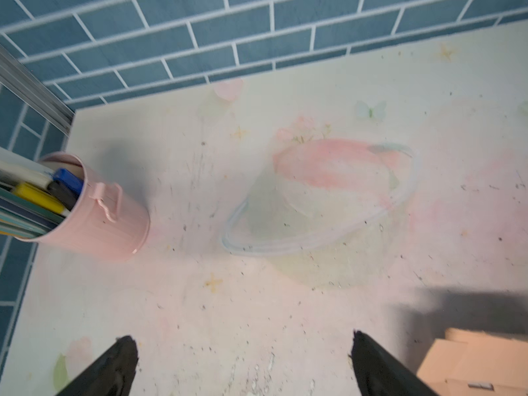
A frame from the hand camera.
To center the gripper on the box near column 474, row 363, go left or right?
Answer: Measured against the claw, the box near column 474, row 363 lies right.
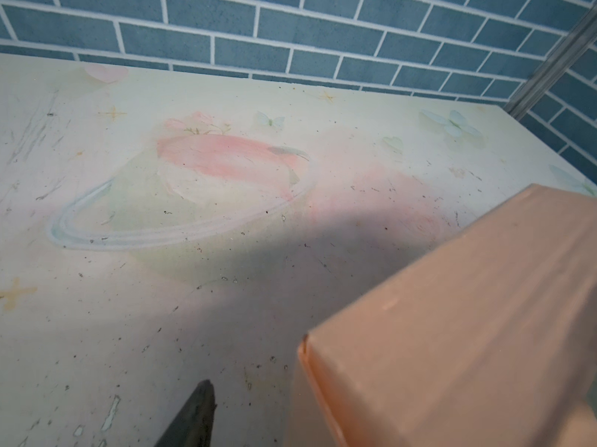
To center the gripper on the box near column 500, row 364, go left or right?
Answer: Measured against the claw, the box near column 500, row 364 lies right.
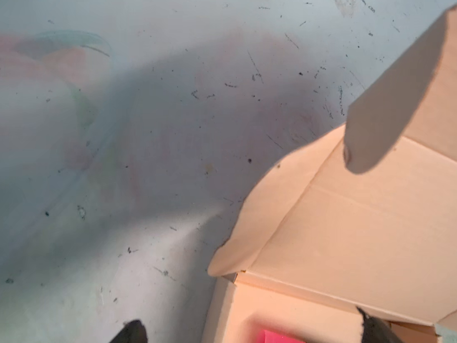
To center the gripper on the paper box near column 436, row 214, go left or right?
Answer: Measured against the claw, the paper box near column 436, row 214 lies right.
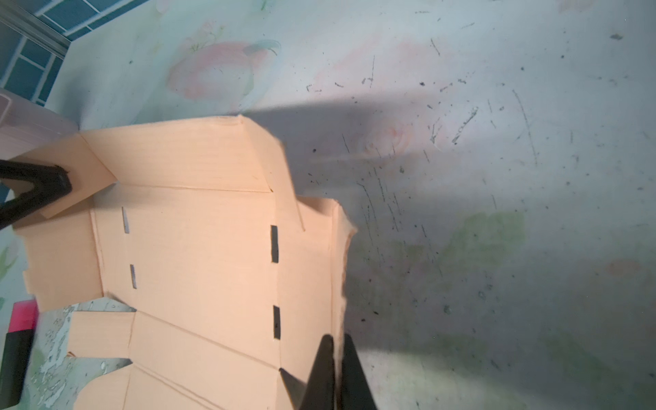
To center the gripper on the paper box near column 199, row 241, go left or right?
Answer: Measured against the claw, the paper box near column 199, row 241 lies left.
